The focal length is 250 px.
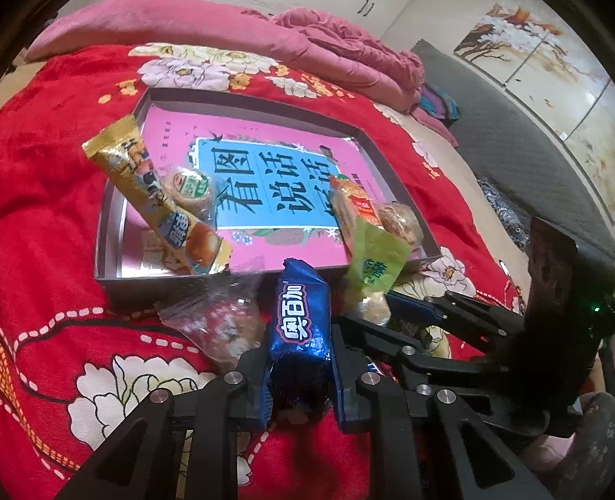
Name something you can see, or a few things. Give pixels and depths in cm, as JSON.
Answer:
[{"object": "tray", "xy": [110, 217], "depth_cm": 11.4}]

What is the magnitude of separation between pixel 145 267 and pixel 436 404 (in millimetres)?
161

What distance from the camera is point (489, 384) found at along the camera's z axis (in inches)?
3.56

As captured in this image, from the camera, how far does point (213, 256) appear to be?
143mm

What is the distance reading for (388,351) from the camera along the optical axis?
0.12 metres

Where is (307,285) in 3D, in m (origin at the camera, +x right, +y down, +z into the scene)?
(0.000, 0.017, 0.117)

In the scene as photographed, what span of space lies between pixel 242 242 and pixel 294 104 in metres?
0.27

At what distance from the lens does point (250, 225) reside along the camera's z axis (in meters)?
0.18

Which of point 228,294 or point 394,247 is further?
point 394,247

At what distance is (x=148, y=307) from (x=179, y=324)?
3.4 centimetres

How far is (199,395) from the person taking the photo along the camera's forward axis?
0.210 feet

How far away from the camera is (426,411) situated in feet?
0.20

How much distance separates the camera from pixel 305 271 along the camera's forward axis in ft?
0.41

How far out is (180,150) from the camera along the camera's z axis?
0.19m

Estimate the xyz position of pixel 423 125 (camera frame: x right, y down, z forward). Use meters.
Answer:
(0.639, -0.699, 1.137)

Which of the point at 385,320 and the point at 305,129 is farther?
the point at 305,129

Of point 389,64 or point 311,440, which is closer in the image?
point 311,440
